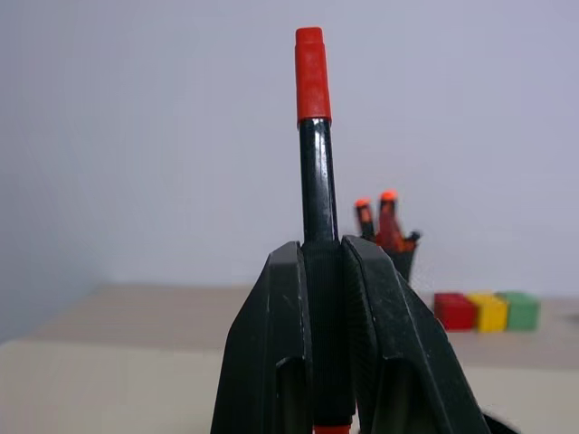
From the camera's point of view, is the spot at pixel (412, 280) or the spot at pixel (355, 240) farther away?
spot at pixel (412, 280)
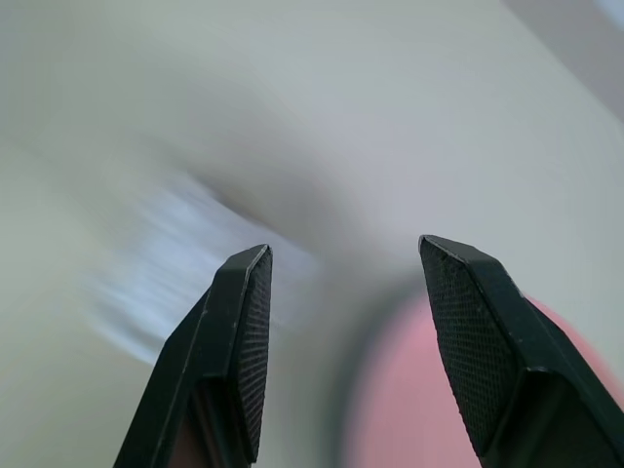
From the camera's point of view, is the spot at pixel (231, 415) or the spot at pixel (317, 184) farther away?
spot at pixel (317, 184)
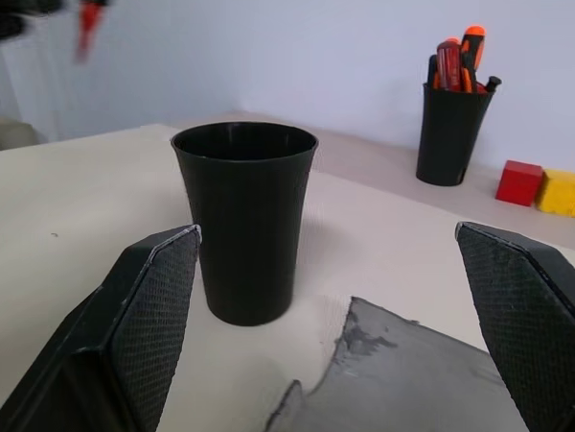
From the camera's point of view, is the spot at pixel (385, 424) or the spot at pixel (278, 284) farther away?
spot at pixel (278, 284)
